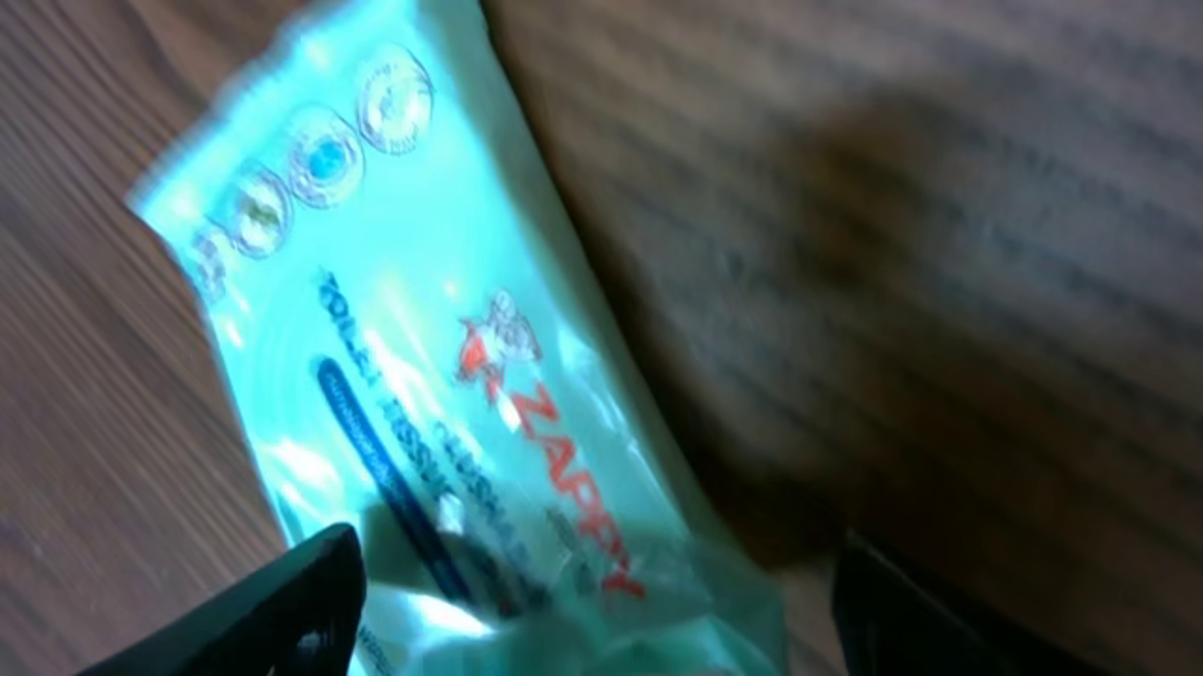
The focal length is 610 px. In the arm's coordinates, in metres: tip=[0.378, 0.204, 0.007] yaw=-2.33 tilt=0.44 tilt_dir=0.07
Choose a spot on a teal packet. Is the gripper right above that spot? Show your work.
Teal packet: at (453, 425)
Going straight down, the gripper lands at: (594, 558)
Error right in the image ≈ -0.019 m
Error up in the image ≈ 0.022 m
Image right, in the arm's axes = (cos(yaw), sin(yaw)) = (cos(-2.33), sin(-2.33)) = (-0.688, -0.725)
Image up, in the arm's axes = (-sin(yaw), cos(yaw)) = (0.725, -0.688)
Move = error right · image right + error up · image up = -0.019 · (-0.688, -0.725) + 0.022 · (0.725, -0.688) = (0.029, -0.001) m
New position = tip + move = (0.378, 0.204) + (0.029, -0.001) = (0.407, 0.203) m
Distance to move = √(0.029² + (-0.001)²) = 0.029 m
Lined up (within 0.02 m)? 0.029 ≥ 0.02, so no
